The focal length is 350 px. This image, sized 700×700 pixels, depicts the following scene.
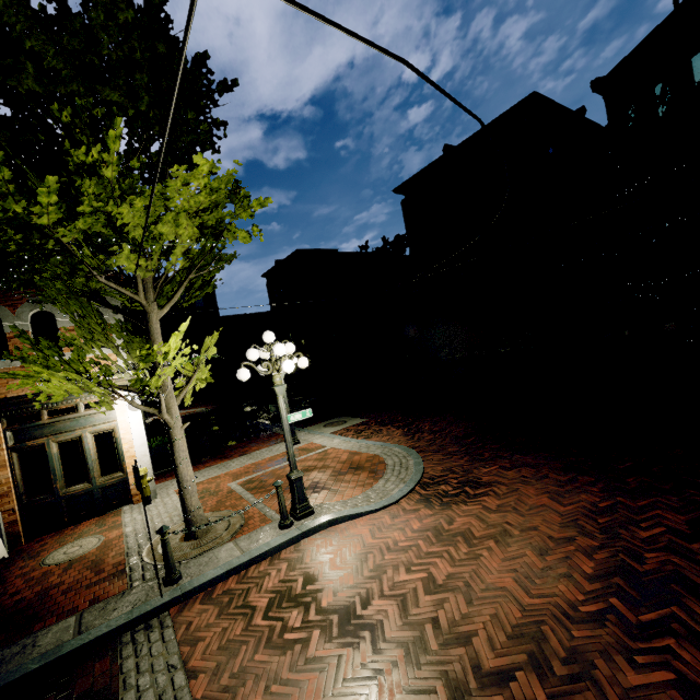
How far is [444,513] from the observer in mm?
6305

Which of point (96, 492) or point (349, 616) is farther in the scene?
point (96, 492)

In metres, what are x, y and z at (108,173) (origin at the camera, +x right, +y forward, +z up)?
(-3.23, 4.68, 2.36)

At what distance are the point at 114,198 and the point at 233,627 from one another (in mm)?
6087

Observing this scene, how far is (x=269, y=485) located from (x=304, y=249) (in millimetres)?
34940

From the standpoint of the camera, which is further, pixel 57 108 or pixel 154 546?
pixel 154 546

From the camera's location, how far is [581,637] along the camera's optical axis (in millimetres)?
3492

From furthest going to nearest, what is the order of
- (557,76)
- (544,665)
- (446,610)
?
(557,76)
(446,610)
(544,665)

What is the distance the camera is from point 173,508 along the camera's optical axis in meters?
8.58

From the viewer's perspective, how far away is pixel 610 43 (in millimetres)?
66000

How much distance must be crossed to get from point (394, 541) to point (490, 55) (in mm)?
106449

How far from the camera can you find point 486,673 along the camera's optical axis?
10.8 ft

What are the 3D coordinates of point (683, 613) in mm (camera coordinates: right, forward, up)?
(3377, 3549, -2667)

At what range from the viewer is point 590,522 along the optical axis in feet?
17.4

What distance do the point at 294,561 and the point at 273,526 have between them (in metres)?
1.17

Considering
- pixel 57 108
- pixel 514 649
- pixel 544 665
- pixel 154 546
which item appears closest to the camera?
pixel 544 665

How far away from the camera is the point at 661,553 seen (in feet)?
14.4

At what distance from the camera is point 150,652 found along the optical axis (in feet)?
14.1

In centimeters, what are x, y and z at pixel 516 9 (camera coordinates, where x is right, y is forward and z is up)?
(3467, 7275, 7082)

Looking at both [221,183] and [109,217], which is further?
[221,183]

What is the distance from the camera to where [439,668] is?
343 cm

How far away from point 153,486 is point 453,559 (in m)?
8.16

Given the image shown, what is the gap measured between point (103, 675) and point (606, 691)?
5260mm
